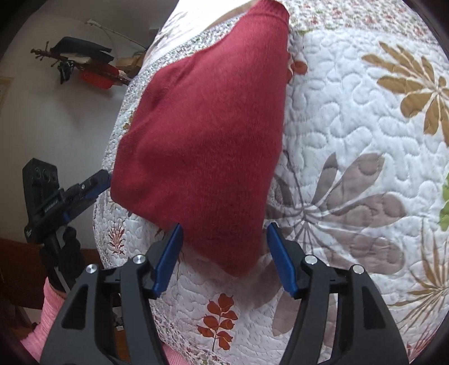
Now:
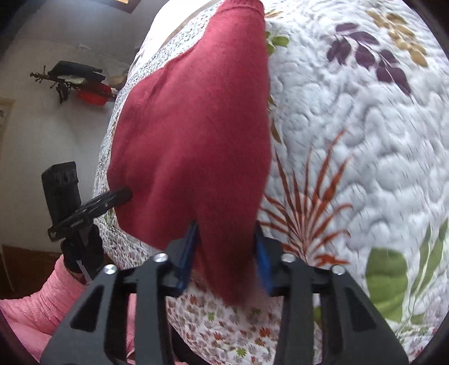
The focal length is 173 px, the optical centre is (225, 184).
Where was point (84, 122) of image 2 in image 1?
[86, 107]
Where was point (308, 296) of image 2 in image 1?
on the gripper
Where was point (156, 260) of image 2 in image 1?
on the gripper
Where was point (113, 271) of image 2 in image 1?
on the gripper
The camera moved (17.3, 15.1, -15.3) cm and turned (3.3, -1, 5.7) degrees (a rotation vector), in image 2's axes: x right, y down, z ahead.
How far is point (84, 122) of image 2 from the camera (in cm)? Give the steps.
Match in image 1: (86, 107)
Lens distortion: too large to triangulate
Depth by eye ≈ 158.7 cm
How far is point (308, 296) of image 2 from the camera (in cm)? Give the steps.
Match in image 1: it moves with the camera, so can't triangulate
Depth by eye ≈ 5.2 cm
